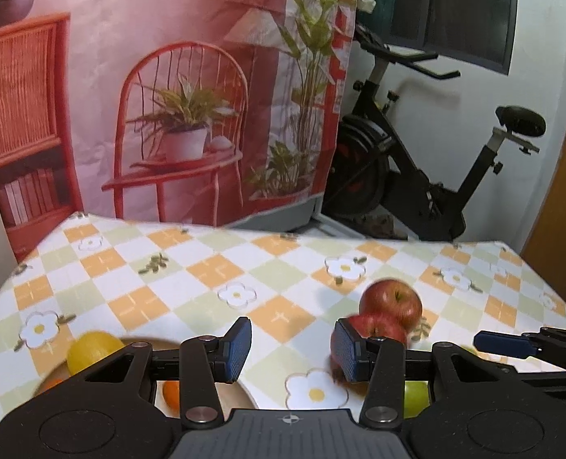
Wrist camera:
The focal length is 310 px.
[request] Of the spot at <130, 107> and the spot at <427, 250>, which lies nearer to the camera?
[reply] The spot at <427, 250> is nearer the lens.
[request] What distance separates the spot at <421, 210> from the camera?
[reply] Around 48in.
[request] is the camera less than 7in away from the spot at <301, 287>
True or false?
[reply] False.
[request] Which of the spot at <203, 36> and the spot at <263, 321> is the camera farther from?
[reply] Looks like the spot at <203, 36>.
